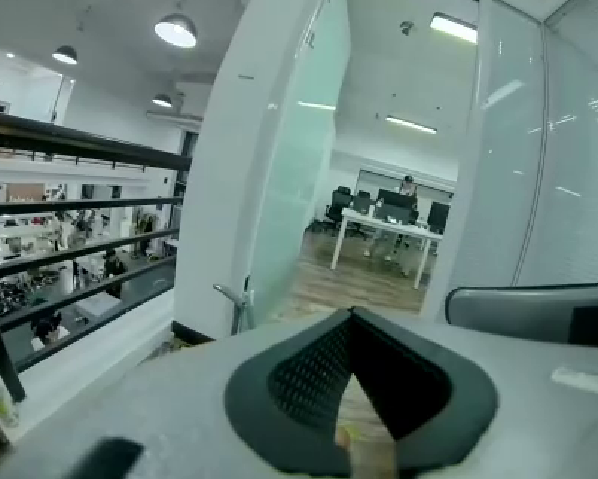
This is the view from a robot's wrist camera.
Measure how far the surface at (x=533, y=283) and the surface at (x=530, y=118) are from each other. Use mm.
About 850 millimeters.

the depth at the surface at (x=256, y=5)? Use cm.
I'd estimate 80.1 centimeters.

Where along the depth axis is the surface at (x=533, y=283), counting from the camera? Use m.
Roughly 0.716 meters from the viewpoint.

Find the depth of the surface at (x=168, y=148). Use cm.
536.9 centimeters, roughly.

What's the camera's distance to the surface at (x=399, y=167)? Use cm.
I'd say 416.2 centimeters.

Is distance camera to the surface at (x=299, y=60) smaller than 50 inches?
Yes

